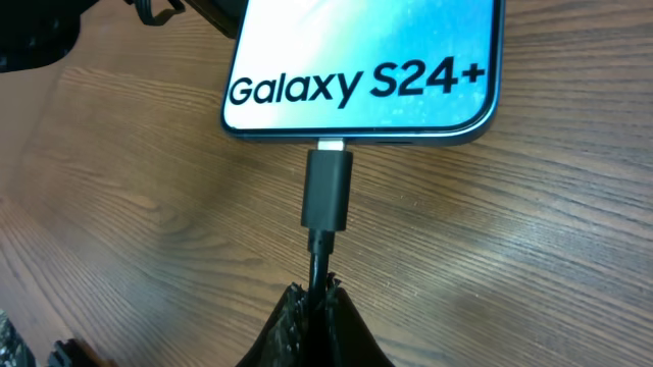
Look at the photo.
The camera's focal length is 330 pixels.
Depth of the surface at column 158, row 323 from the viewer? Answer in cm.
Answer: 36.9 centimetres
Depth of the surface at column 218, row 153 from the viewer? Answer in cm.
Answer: 39.4 centimetres
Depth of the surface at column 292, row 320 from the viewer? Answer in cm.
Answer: 6.9 centimetres
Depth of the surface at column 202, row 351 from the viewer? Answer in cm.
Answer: 33.1 centimetres
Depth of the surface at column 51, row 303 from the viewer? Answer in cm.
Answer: 47.9 centimetres
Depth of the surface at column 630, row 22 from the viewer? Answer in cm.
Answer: 23.4 centimetres
